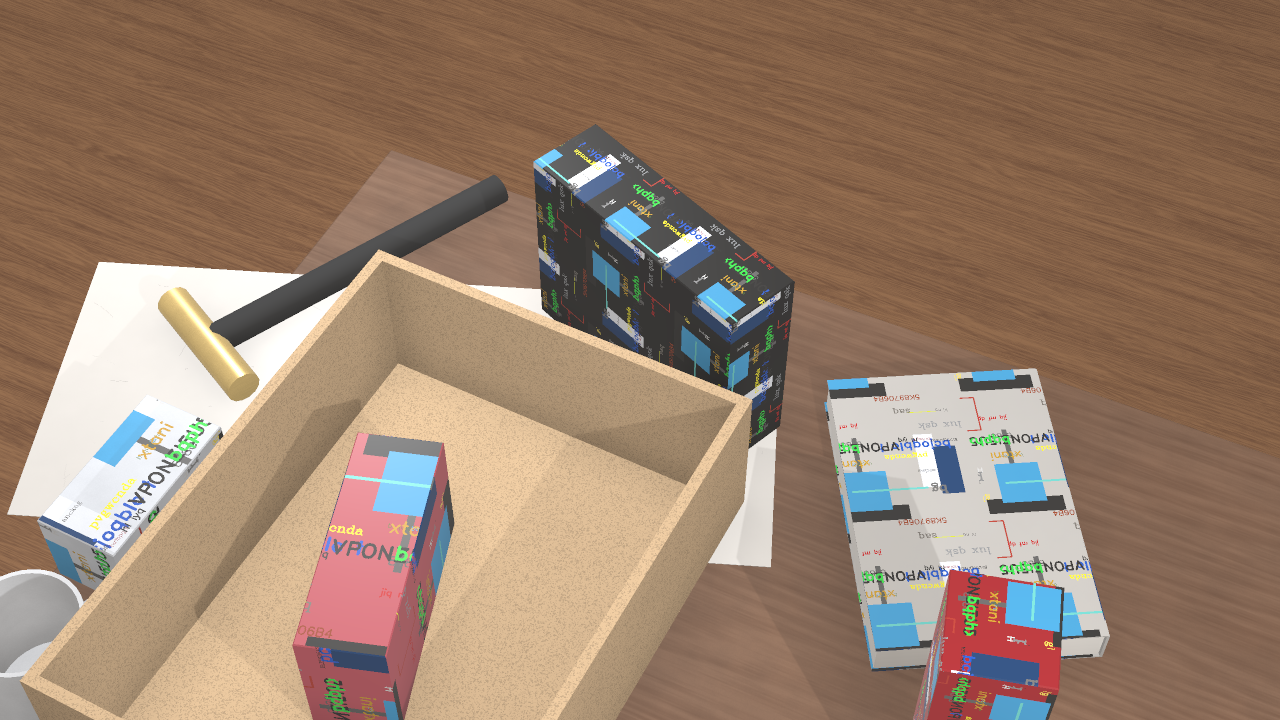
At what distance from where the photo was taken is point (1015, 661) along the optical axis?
1010 millimetres

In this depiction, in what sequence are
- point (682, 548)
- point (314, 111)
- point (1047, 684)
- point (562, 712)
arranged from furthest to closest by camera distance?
point (314, 111)
point (682, 548)
point (562, 712)
point (1047, 684)

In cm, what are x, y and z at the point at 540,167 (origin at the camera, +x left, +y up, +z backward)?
(7.2, 13.9, -132.0)

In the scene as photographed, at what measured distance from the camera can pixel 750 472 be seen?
135.0cm

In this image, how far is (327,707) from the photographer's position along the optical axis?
119.8cm

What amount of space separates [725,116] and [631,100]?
0.134 metres

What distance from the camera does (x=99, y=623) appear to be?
1.146m

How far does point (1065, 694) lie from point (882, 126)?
4.554 ft

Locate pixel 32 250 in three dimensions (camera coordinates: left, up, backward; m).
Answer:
(0.784, 0.141, -2.357)

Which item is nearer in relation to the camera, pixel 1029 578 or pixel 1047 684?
pixel 1047 684

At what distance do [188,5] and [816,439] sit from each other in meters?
1.625

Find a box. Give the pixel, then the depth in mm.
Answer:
[376,580], 1170 mm

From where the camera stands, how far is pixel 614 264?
4.301ft

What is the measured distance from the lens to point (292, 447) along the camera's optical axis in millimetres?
1300

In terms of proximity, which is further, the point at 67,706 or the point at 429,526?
the point at 429,526

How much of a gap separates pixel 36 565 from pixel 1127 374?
130.4 centimetres

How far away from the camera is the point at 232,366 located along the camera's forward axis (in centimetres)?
137.8

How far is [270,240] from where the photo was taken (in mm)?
2369
